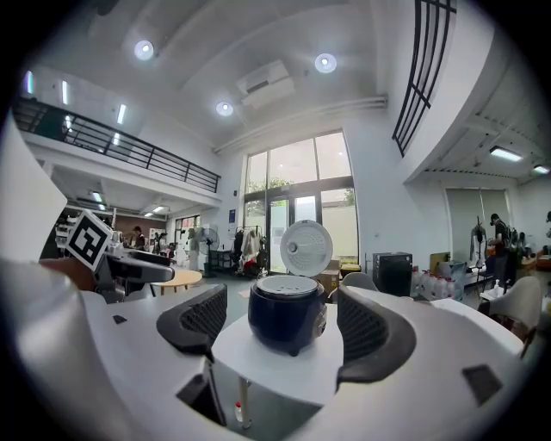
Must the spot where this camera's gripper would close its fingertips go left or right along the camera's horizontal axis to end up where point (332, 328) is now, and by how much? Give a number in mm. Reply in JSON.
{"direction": "right", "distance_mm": 243}

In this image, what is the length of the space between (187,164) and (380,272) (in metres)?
6.07

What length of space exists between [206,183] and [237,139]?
2045mm

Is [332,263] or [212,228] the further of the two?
[212,228]

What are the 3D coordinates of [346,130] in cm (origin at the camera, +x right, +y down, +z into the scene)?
(200.7, -277.2, 314.2)

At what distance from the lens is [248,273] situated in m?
3.77

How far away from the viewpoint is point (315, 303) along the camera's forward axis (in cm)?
37.2

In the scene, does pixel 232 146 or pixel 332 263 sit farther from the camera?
pixel 232 146

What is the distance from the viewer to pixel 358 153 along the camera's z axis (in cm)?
295.8

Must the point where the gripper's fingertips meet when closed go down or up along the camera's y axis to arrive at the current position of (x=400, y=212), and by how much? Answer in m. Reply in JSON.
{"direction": "up", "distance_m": 0.323}

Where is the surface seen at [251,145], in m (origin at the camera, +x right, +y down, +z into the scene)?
(-1.027, -3.007, 4.502)

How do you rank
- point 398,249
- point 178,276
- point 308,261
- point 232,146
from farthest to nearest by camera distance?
1. point 232,146
2. point 398,249
3. point 178,276
4. point 308,261

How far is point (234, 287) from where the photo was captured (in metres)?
2.97

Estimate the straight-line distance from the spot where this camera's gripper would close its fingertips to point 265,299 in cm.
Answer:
33.1

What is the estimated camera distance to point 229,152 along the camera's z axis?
491.6cm

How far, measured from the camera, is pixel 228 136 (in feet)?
15.02

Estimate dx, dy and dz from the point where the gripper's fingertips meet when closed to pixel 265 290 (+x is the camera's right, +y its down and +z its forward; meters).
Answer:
(-0.037, 0.168, 0.298)

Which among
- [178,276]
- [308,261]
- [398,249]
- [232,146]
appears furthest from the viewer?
[232,146]

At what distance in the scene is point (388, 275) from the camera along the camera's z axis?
1708 mm

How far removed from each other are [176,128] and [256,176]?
3.48 m

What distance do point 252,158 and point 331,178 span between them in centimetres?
322.4

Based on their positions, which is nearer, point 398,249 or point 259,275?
point 398,249

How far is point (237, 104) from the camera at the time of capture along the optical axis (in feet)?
10.50

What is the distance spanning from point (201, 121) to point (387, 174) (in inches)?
240.73

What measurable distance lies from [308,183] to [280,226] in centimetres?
154.3

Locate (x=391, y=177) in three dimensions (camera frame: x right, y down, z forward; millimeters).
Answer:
(2768, -1156, 2533)

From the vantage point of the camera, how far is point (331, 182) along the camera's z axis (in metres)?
3.43
